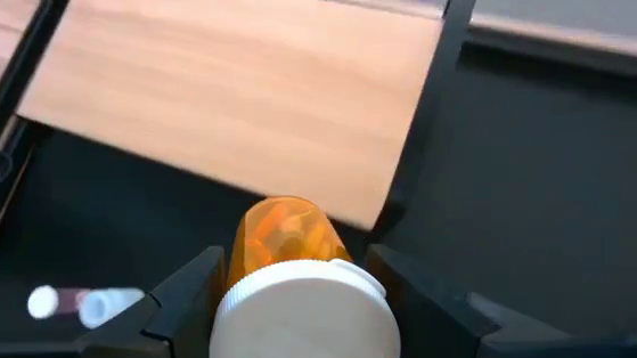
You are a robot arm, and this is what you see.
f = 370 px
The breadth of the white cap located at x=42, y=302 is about 28 millimetres.
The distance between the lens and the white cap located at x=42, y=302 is 324 millimetres.
